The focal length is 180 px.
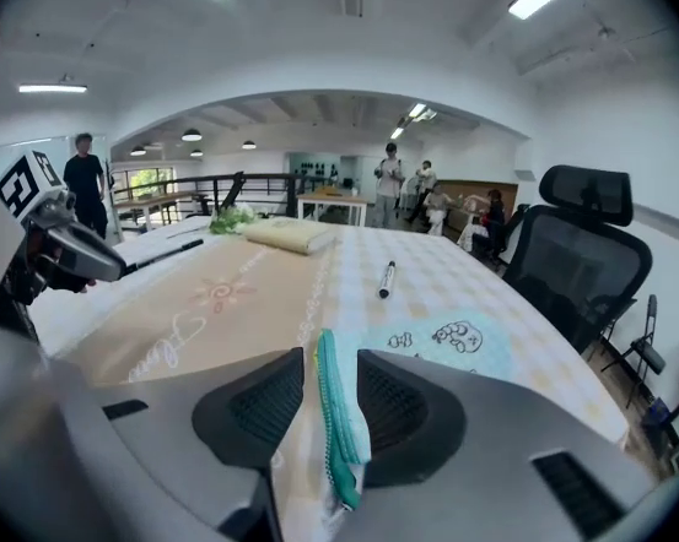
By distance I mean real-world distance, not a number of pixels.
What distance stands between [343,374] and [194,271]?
1.178 feet

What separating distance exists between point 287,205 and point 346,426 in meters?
2.826

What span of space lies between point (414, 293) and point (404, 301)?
0.126 feet

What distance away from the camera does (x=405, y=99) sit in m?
1.886

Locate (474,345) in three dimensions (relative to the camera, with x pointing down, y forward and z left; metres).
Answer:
(0.072, 0.151, -0.129)

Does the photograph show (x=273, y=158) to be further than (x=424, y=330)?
Yes

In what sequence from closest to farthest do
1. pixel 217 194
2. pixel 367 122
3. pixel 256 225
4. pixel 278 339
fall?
pixel 278 339 → pixel 256 225 → pixel 217 194 → pixel 367 122

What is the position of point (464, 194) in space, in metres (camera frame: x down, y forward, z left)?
(-1.758, 3.718, -2.974)

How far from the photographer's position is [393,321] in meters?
0.262

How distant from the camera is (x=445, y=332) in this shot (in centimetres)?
17.2

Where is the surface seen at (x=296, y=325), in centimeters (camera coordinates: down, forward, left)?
(7.3, 23.7, 5.6)

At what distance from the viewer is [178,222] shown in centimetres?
66.5

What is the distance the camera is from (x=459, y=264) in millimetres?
490

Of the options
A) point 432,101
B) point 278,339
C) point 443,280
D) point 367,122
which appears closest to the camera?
point 278,339

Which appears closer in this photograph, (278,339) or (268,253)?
(278,339)

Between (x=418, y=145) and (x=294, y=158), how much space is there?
12.065 ft

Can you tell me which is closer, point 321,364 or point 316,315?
point 321,364

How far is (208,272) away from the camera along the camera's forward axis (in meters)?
0.328

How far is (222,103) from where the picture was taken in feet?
6.221

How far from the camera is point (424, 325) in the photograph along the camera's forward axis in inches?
7.42

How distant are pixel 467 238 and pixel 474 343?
3.244 metres

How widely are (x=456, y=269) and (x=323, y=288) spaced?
366 millimetres

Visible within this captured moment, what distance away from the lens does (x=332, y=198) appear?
2.122m
